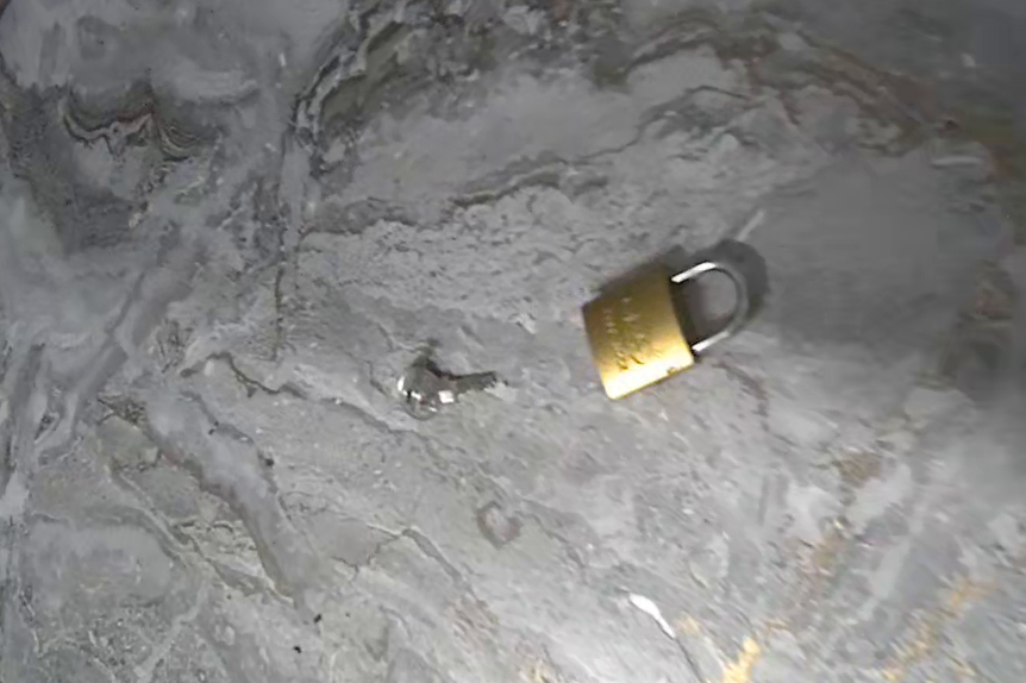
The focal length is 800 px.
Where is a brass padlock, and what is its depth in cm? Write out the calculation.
Pixel: (636, 329)
Edges: (592, 351), (747, 283)
Apparent size = sqrt((747 - 592)^2 + (351 - 283)^2) = 169 px
Actual size: about 4.1 cm
Distance from the camera = focal length * actual size / apparent size = 800 * 4.1 / 169 = 19.4 cm
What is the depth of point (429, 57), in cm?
23.4
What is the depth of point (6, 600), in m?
0.33
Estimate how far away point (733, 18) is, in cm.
19.5
